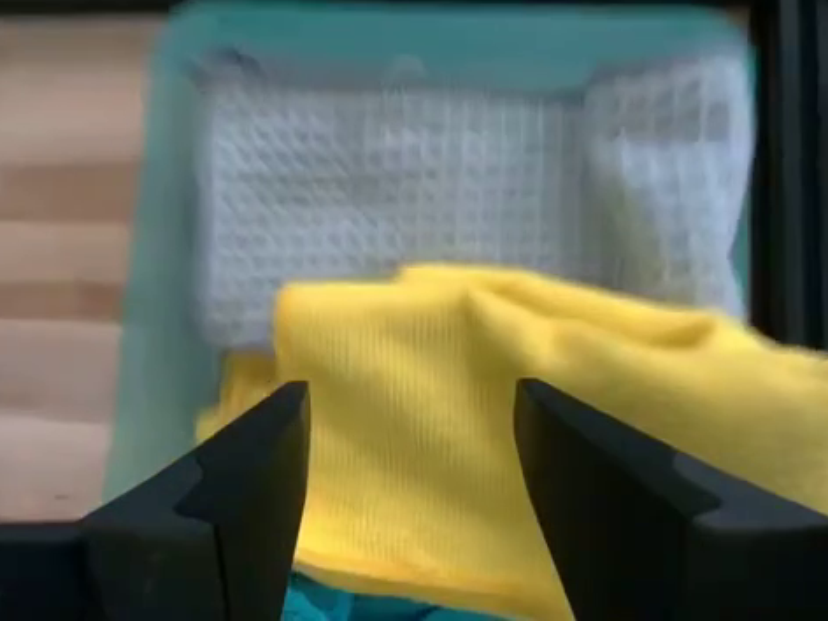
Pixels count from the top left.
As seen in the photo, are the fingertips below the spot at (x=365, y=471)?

no

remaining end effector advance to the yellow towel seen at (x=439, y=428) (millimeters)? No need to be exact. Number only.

44

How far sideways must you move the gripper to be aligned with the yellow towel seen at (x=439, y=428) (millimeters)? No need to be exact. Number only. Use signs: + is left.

-11

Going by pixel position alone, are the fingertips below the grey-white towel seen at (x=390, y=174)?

yes

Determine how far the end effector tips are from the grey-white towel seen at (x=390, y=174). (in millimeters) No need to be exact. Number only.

112

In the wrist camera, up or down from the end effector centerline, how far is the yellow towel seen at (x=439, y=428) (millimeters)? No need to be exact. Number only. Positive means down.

+33

